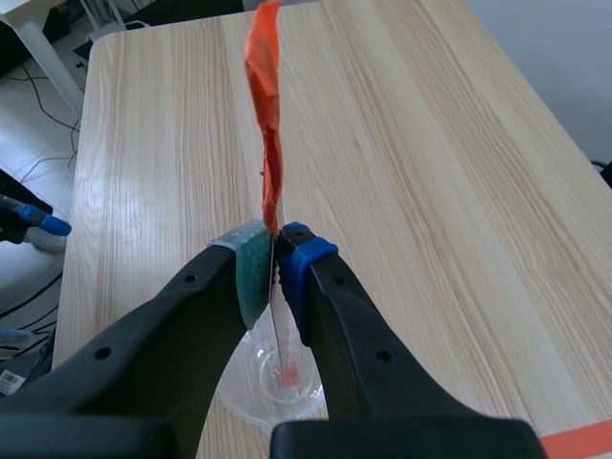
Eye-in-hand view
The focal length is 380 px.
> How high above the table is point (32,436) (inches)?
11.9
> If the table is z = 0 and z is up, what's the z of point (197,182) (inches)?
0.0
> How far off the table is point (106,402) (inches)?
11.5
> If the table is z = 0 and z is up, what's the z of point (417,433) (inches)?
11.9
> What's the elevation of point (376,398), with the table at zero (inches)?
11.4
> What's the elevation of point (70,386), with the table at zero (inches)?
11.5
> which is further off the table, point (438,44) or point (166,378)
point (166,378)
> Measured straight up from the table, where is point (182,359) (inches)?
10.7
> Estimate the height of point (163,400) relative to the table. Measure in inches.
10.8
